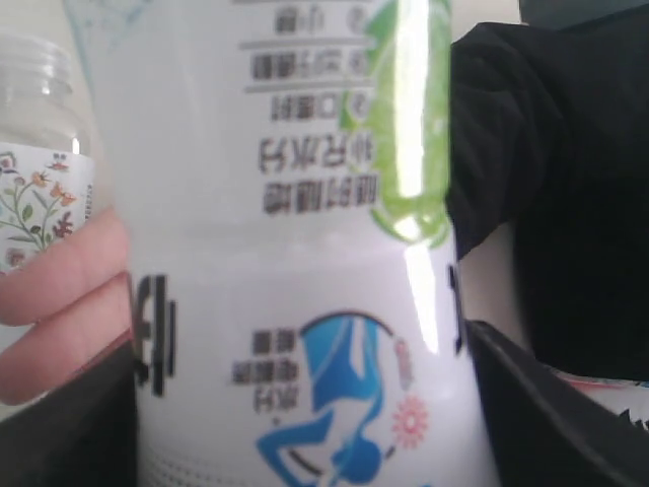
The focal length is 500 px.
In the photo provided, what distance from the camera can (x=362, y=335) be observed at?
0.227 ft

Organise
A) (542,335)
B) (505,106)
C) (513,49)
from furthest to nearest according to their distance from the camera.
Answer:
(542,335) > (513,49) > (505,106)

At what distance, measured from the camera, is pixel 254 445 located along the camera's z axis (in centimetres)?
6.8

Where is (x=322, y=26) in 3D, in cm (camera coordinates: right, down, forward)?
(0.0, -2.5, 6.5)

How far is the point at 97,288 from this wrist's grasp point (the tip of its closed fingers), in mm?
68

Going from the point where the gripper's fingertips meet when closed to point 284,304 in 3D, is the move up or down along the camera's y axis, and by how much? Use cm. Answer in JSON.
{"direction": "up", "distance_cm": 2.1}

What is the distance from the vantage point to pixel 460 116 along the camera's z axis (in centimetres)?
35.1

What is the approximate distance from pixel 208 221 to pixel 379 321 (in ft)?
0.091

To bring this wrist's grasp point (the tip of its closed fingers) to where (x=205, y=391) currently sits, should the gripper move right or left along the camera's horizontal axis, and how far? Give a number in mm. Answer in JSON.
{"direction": "left", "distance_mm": 18}

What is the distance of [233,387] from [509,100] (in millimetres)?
356

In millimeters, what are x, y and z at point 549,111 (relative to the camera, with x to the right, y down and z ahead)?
(177, -86, 394)

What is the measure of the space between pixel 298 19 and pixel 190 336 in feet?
0.150

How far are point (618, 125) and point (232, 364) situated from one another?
0.425 metres

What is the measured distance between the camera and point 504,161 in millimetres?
369

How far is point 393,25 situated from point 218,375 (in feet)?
0.178

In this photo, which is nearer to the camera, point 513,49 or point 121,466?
point 121,466

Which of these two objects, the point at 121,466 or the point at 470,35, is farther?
the point at 470,35

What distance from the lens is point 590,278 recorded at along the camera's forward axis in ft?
1.599

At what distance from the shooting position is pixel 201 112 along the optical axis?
66 mm

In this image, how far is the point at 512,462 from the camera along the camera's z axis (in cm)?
8.9

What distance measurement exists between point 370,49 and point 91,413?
0.217 feet

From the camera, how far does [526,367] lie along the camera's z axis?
9.3cm

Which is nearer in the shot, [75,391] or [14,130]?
[75,391]

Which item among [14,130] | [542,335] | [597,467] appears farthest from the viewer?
[542,335]

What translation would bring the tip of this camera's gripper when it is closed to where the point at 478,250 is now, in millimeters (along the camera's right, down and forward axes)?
(160, -1, 400)

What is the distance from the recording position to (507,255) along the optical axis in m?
0.552

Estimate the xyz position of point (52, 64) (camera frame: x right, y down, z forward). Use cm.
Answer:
(-13.2, -7.6, 24.6)
